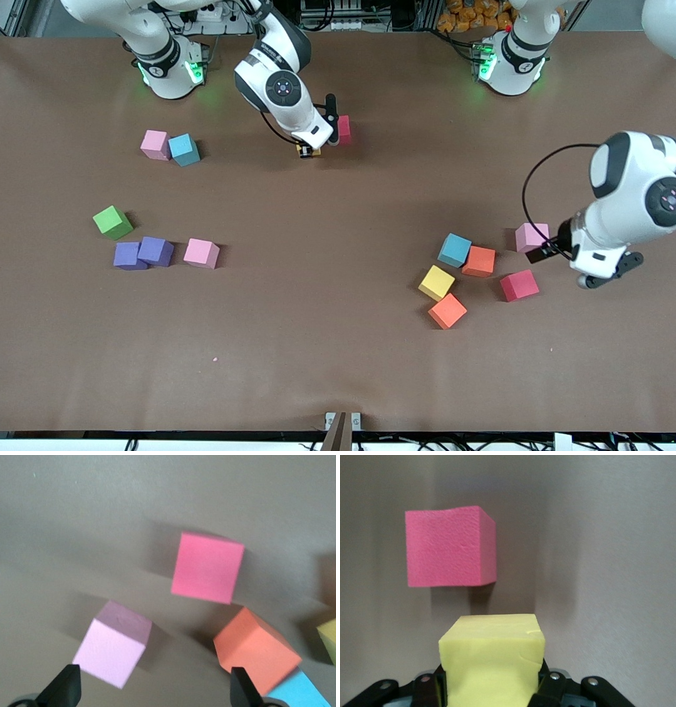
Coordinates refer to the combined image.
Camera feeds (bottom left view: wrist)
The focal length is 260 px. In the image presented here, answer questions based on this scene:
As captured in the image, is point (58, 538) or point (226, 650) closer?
point (226, 650)

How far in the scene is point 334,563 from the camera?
0.29 meters

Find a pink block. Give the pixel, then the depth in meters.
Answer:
(112, 643), 0.264 meters

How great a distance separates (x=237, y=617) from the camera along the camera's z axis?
30.9cm

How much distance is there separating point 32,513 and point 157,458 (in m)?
0.16

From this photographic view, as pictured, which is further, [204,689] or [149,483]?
[204,689]

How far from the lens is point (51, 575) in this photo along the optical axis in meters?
0.32

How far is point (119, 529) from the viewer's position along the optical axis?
0.30 metres

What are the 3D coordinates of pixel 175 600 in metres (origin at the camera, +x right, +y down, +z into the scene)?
(0.009, 0.024, 0.315)

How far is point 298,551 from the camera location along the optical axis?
0.962ft

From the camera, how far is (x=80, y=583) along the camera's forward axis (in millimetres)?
316

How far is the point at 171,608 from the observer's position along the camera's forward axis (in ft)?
1.04

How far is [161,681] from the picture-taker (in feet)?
1.12

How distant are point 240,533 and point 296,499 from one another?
7.1cm

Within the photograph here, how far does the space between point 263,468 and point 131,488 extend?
14.7cm

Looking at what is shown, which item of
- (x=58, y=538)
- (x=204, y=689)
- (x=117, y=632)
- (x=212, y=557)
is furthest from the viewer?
(x=204, y=689)

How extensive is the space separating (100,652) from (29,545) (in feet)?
0.52

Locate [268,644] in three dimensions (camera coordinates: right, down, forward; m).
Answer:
(0.104, 0.065, 0.260)
